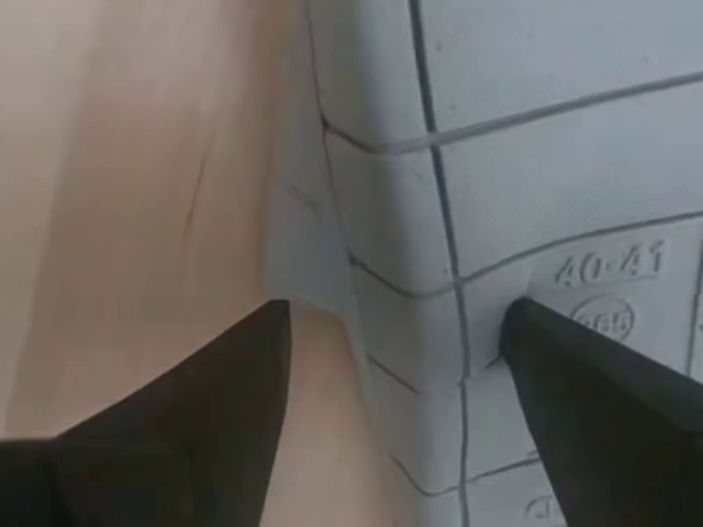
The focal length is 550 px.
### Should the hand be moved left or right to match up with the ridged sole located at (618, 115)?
Right.

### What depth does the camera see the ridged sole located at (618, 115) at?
Around 0.092 meters.

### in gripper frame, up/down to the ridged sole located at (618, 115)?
Up by 0.040 meters.

